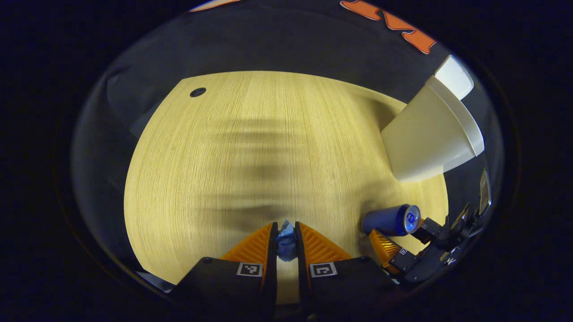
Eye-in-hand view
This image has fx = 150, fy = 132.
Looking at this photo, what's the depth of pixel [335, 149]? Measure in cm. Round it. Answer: From where the picture was taken, pixel [335, 149] is about 24 centimeters away.
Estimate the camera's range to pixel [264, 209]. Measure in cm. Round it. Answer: From where the picture was taken, pixel [264, 209] is about 18 centimeters away.
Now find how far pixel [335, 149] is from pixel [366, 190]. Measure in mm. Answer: Measured in 3D, the distance from pixel [366, 190] to pixel [335, 149] is 98 millimeters.
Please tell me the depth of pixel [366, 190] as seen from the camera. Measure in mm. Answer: The distance between the lens and pixel [366, 190] is 213 millimeters.
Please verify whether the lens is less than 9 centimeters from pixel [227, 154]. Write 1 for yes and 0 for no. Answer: 0
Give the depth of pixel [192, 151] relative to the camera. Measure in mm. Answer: From the viewpoint of this photo, pixel [192, 151] is 204 millimeters away.
